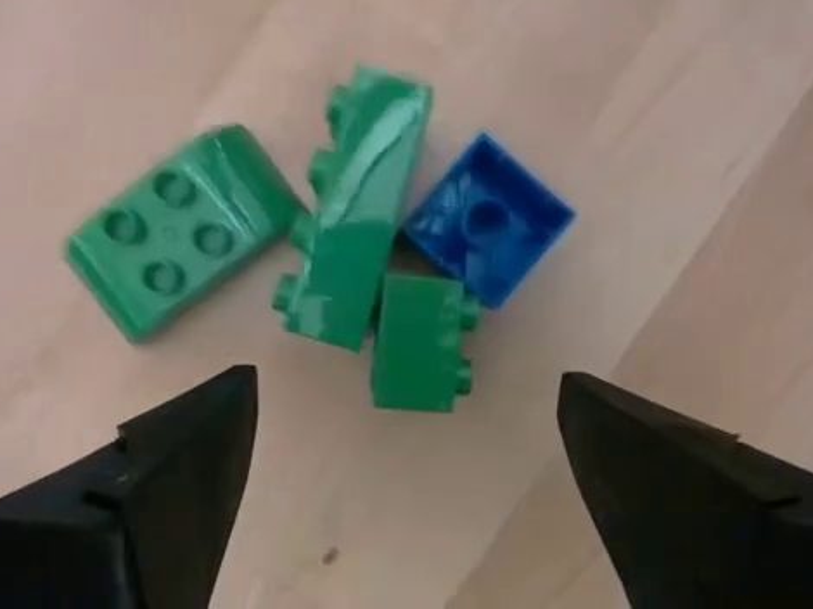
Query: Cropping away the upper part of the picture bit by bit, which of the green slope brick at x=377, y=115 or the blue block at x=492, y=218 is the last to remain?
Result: The blue block.
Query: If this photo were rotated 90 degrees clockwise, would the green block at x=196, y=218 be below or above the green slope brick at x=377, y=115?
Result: Above.
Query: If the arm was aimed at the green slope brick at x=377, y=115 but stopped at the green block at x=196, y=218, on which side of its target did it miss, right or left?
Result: Left.
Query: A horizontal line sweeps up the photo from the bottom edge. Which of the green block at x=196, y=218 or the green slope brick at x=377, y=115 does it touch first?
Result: The green block.
